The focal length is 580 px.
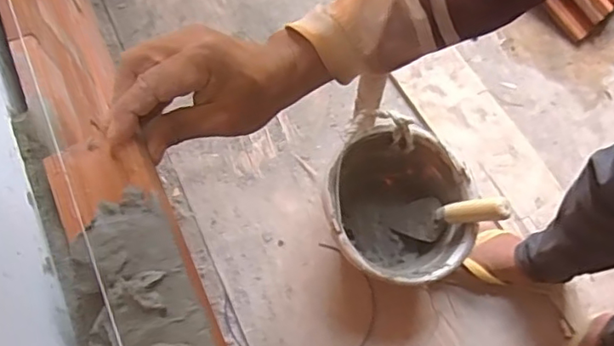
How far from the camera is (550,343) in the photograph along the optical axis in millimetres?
1044

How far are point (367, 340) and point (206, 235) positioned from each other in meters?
0.34

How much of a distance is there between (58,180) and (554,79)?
109.3 cm

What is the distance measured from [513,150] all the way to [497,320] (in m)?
0.32

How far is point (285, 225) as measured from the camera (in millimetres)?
1084

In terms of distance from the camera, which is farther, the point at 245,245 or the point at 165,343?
the point at 245,245

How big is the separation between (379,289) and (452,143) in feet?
1.05

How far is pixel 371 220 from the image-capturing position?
3.403 feet

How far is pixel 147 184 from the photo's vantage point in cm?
35.9

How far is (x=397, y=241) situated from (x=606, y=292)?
0.38m

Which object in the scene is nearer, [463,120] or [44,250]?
[44,250]

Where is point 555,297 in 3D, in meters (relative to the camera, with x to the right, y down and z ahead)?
(0.444, 0.223, 1.067)

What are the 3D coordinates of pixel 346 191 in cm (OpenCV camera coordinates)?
(6.9, 3.3, 102.4)

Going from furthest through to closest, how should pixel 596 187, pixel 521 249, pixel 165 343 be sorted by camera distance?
pixel 521 249
pixel 596 187
pixel 165 343

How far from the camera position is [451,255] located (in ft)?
2.98

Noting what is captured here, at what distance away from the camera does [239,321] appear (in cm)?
101.7

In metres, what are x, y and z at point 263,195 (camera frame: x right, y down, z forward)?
(-0.084, 0.042, 1.111)

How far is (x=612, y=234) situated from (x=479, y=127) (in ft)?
1.38

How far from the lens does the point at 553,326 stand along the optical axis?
1.05m

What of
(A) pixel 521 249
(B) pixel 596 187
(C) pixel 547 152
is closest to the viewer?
(B) pixel 596 187

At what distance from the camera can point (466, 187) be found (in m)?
0.93

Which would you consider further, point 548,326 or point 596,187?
point 548,326

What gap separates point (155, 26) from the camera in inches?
46.67
